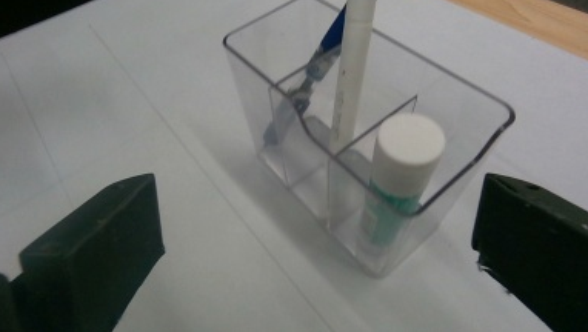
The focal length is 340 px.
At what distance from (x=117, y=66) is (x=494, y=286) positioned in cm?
36.4

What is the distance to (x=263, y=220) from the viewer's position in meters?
0.22

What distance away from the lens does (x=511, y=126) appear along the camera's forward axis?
0.25m

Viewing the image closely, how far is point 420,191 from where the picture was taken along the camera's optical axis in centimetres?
13.3

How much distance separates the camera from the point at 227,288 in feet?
0.66

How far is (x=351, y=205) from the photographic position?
15.9 centimetres

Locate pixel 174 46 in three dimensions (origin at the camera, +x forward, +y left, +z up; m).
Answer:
(0.342, 0.123, 0.123)

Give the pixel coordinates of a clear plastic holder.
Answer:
(453,76)

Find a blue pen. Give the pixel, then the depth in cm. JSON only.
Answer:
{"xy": [322, 56], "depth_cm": 18.3}

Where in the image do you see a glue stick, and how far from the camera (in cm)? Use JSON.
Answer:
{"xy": [407, 160], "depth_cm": 11.8}

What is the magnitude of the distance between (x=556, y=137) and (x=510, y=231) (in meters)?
0.21

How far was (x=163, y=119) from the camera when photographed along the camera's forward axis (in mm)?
285

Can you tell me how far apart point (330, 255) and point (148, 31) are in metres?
0.31

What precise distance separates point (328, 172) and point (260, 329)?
0.10m

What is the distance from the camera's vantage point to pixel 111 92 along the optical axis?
30.9 centimetres

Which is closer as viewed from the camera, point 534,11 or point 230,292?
point 230,292

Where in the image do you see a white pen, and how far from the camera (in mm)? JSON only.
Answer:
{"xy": [354, 59], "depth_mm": 160}

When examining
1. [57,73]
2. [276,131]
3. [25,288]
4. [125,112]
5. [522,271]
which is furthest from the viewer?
[57,73]

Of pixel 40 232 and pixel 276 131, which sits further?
pixel 40 232

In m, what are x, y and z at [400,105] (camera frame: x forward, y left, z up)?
(0.169, -0.054, 0.030)

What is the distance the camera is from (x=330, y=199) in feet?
0.60
